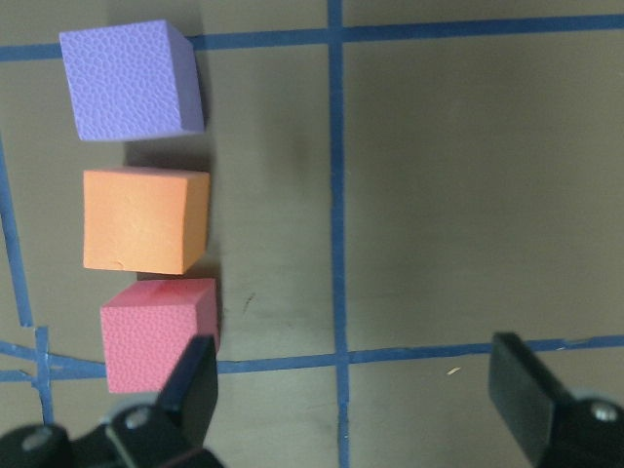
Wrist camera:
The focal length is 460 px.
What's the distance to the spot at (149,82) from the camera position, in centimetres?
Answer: approx. 25.2 centimetres
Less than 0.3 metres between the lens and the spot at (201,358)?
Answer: yes
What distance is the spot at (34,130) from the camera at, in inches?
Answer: approx. 12.5 inches
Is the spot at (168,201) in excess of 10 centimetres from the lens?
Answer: yes
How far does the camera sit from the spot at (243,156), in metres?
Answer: approx. 0.325 metres
